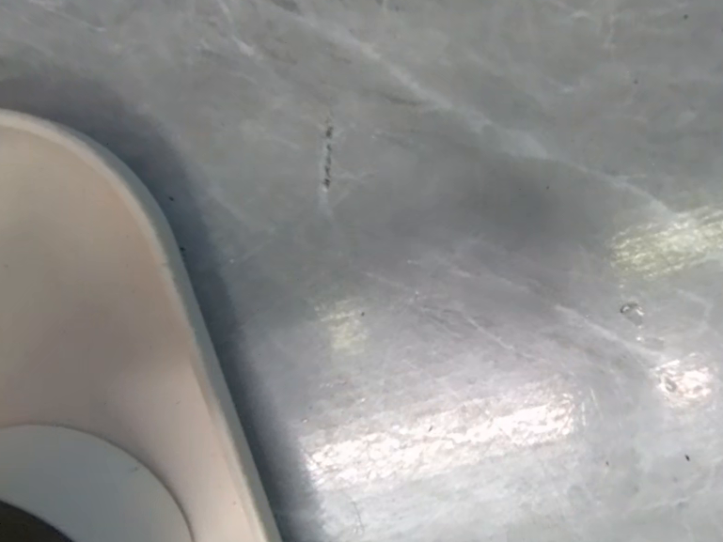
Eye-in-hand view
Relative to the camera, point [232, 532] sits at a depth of 0.173 m.
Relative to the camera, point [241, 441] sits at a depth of 0.158 m.
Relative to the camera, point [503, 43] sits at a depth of 0.136 m.
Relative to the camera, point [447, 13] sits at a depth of 0.137 m.
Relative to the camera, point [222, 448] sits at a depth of 0.157 m.
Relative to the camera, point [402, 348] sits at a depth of 0.156 m.
